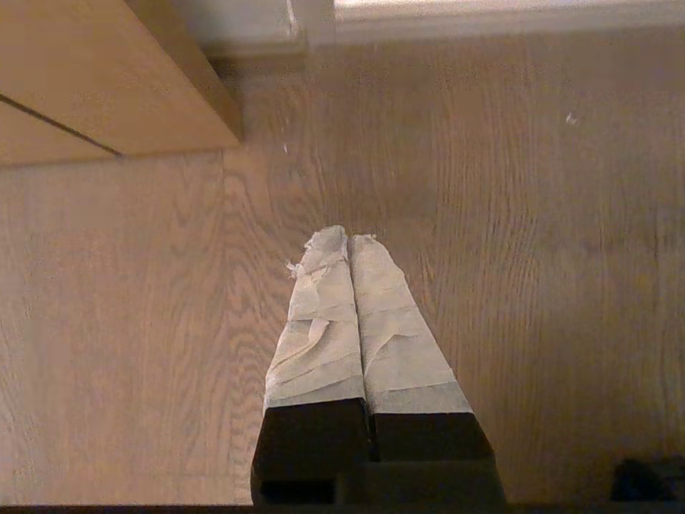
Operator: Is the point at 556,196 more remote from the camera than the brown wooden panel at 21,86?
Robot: yep
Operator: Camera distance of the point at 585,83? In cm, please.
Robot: about 59.5 cm
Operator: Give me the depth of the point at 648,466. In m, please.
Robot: about 0.519 m
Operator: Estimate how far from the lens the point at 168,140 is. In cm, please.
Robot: about 50.7 cm
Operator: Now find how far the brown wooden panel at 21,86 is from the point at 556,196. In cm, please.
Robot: about 57.0 cm
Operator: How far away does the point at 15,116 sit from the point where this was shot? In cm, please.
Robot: about 36.9 cm
